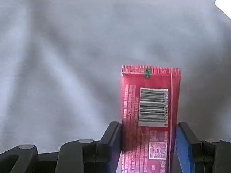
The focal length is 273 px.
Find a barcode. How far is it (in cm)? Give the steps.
Pixel: (149, 114)
Opposite edges: (153, 126), (154, 88)
Apparent span = √((154 - 153)² + (126 - 88)²) = 38 px
Real span ≈ 2.0 cm
Distance from the camera = focal length × real span / apparent span = 273 × 2.0 / 38 = 14.4 cm
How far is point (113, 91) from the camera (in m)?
0.21
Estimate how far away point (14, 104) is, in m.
0.18
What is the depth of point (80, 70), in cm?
21.0
